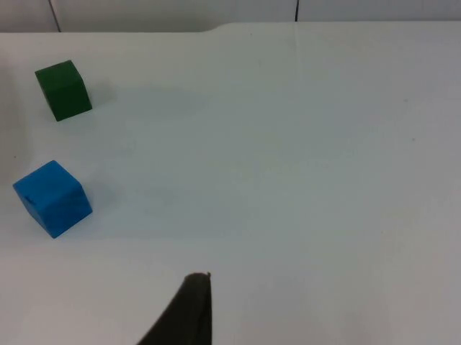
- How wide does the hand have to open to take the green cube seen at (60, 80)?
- About 0.048 m across.
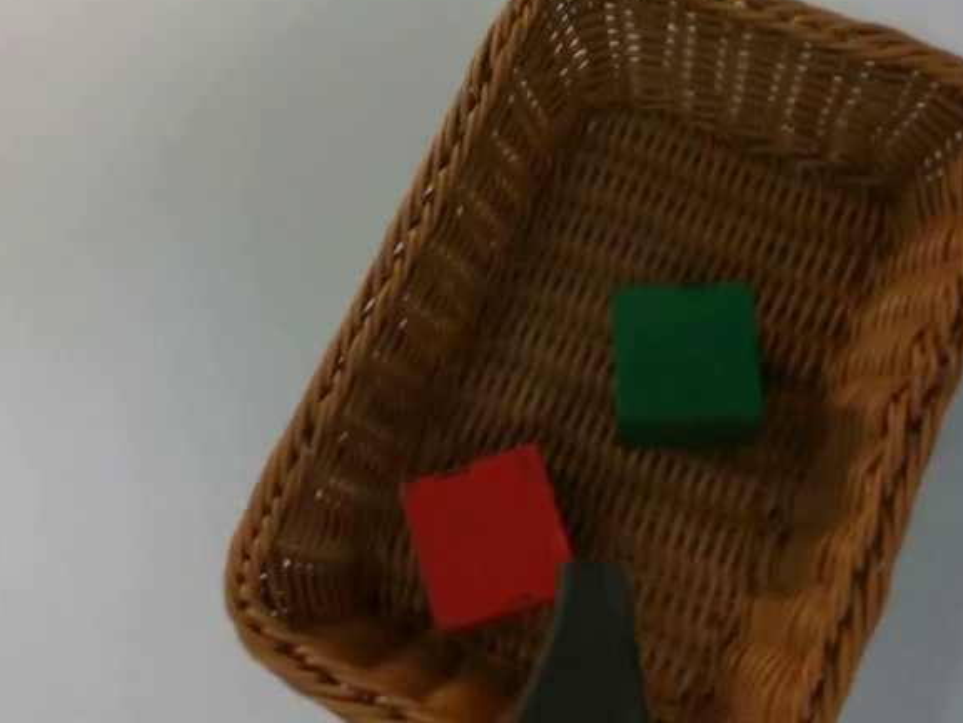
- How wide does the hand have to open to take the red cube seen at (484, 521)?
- About 0.048 m across.
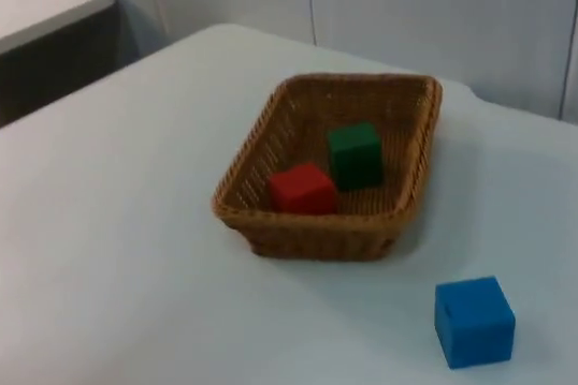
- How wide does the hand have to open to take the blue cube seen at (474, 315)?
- About 0.065 m across.
